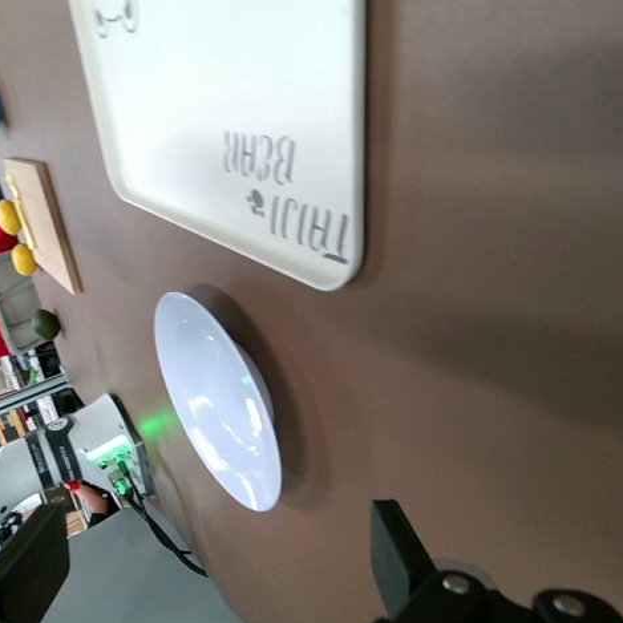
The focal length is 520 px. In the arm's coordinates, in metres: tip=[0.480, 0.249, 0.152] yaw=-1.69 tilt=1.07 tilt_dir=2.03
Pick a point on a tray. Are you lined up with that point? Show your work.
Tray: pixel (229, 102)
Spot straight below the gripper: (506, 344)
Error right in the picture ≈ -0.224 m
Error up in the picture ≈ 0.065 m
Picture right, in the arm's axes = (cos(yaw), sin(yaw)) = (cos(-1.69), sin(-1.69)) = (-0.119, -0.993)
Picture up, in the arm's axes = (-sin(yaw), cos(yaw)) = (0.993, -0.119)
Move = error right × picture right + error up × picture up = -0.224 × (-0.119, -0.993) + 0.065 × (0.993, -0.119) = (0.091, 0.215) m
Goal = tip + move = (0.480, 0.249) + (0.091, 0.215) = (0.571, 0.464) m
Distance to move = √(0.091² + 0.215²) = 0.233 m
Lined up (within 0.02 m)? 0.233 ≥ 0.02, so no
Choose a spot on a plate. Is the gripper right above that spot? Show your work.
Plate: pixel (217, 388)
Spot straight below the gripper: (506, 344)
Error right in the picture ≈ -0.255 m
Error up in the picture ≈ -0.213 m
Picture right, in the arm's axes = (cos(yaw), sin(yaw)) = (cos(-1.69), sin(-1.69)) = (-0.119, -0.993)
Picture up, in the arm's axes = (-sin(yaw), cos(yaw)) = (0.993, -0.119)
Move = error right × picture right + error up × picture up = -0.255 × (-0.119, -0.993) + (-0.213) × (0.993, -0.119) = (-0.181, 0.279) m
Goal = tip + move = (0.480, 0.249) + (-0.181, 0.279) = (0.299, 0.528) m
Distance to move = √((-0.181)² + 0.279²) = 0.333 m
Lined up (within 0.02 m)? 0.333 ≥ 0.02, so no
